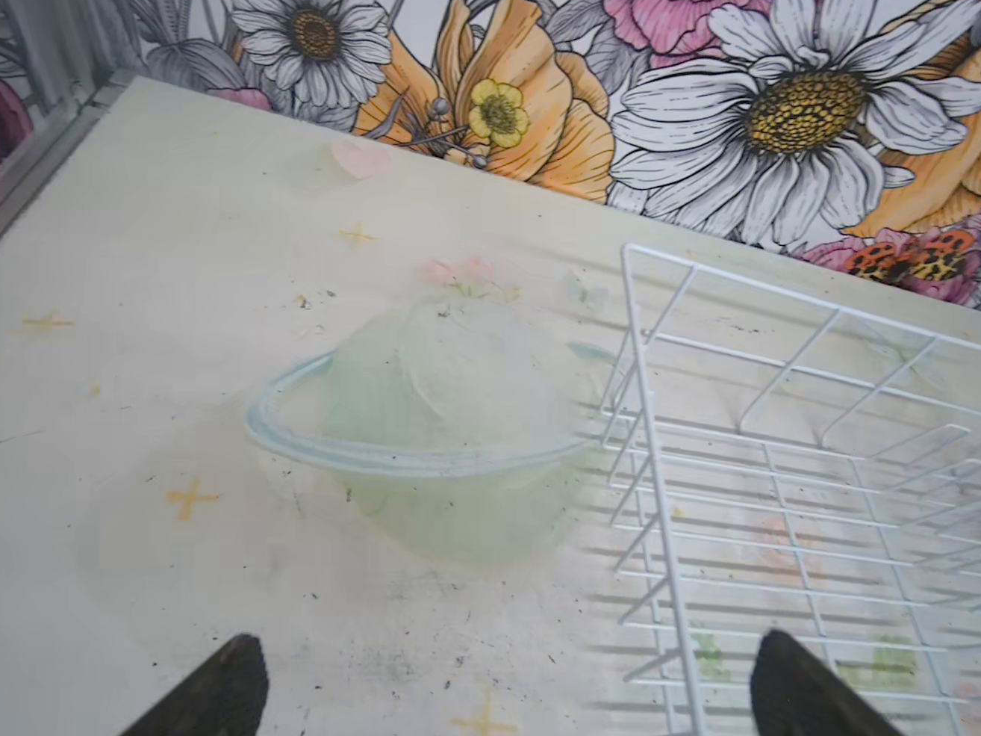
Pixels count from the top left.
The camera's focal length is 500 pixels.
The lateral move that lines the hand up with the rack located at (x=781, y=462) is 0.219 m right.
